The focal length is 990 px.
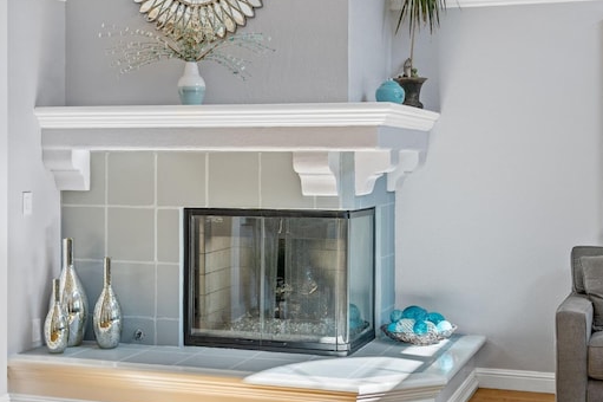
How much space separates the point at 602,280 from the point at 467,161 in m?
1.05

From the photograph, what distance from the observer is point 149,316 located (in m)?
4.97

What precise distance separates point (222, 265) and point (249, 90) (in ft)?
2.87

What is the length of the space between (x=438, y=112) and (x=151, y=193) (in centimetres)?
156

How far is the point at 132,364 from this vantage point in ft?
14.8

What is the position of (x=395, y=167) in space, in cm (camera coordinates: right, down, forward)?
(44, -16, 465)

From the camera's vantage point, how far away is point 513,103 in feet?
16.8

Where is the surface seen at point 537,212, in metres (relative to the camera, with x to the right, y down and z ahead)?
(1.21, 0.06, 5.10)

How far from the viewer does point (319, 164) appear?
14.6ft

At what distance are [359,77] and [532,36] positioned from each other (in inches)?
39.8

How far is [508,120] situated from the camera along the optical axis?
16.8 feet

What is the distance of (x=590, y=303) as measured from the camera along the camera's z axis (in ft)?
14.4

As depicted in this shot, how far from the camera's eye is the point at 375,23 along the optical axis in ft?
16.3

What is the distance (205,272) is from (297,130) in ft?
3.17

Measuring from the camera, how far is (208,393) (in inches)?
171

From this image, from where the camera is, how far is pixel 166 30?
4825 mm

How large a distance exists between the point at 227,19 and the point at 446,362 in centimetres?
192

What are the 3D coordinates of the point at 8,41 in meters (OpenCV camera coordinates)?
(-1.37, -0.74, 4.61)
